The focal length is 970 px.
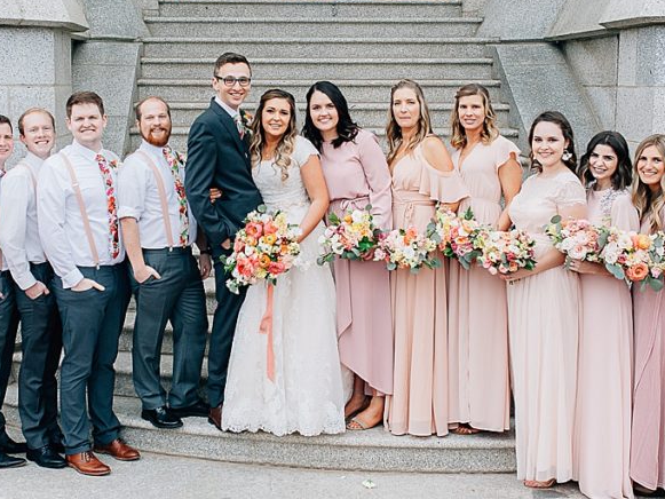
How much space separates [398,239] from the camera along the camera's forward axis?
5.13m

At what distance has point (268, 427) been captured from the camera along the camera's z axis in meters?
5.43

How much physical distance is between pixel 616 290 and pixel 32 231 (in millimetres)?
3054

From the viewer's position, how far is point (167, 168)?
531 centimetres

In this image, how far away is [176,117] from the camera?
791 cm

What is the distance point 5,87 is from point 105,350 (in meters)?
1.93

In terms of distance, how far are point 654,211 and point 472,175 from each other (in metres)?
0.96

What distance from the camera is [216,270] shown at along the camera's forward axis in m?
5.53

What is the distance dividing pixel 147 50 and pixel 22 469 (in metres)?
4.37

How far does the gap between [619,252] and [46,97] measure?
12.3ft

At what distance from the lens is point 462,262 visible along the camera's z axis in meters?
5.12

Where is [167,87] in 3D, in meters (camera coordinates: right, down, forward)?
(-1.40, -1.37, 8.18)

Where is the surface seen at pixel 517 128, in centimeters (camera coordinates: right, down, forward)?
(149, -97, 781)

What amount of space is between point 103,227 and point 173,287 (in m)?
0.52

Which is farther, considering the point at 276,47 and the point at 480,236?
the point at 276,47

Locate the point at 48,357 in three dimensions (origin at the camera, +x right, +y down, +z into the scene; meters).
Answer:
(-1.57, 0.60, 5.39)

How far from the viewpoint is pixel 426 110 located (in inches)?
211

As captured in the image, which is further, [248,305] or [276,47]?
[276,47]

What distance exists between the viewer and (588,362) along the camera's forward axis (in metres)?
5.00

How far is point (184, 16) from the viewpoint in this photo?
9.21 meters
